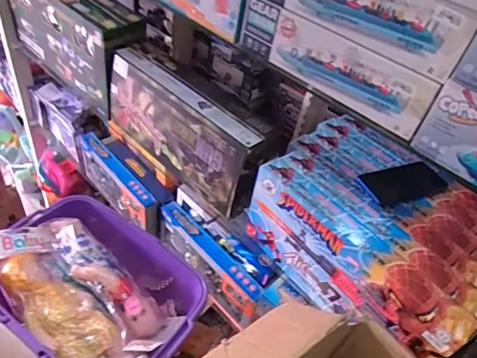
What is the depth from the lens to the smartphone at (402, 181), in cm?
76.0
